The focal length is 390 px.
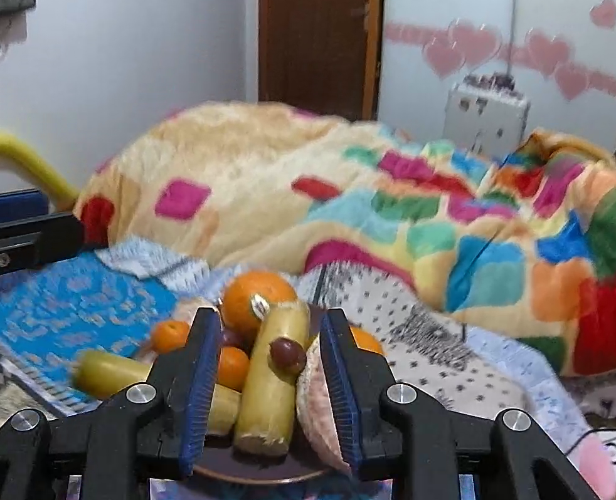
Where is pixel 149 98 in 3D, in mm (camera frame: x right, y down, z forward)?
(-776, -751, 1706)

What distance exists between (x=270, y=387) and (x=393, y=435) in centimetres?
17.1

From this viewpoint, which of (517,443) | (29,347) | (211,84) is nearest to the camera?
(517,443)

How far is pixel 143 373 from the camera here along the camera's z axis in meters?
0.222

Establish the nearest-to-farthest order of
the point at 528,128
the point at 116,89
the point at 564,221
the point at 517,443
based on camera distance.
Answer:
the point at 517,443
the point at 564,221
the point at 116,89
the point at 528,128

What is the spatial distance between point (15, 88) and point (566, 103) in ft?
7.911

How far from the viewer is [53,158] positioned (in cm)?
123.1

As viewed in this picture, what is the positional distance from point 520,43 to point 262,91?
1.846 metres

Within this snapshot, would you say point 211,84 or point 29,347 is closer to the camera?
point 29,347

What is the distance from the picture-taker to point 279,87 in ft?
8.619

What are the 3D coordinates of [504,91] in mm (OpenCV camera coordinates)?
(886, -674, 1452)

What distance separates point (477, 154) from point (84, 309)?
1593 millimetres

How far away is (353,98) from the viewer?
8.129 feet

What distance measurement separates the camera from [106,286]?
37.9cm

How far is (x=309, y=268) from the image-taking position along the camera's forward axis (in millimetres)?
492

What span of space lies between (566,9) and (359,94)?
1491 millimetres

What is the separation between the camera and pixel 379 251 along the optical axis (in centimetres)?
51.4

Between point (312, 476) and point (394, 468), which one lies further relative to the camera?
point (312, 476)

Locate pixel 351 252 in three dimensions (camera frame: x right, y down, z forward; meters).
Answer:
(0.054, 0.003, 0.482)

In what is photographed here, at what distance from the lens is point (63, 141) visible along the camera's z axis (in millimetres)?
1252

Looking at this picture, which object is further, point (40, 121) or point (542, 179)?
point (40, 121)

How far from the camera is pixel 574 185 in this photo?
0.620 m

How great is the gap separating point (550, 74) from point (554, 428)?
71.93 inches
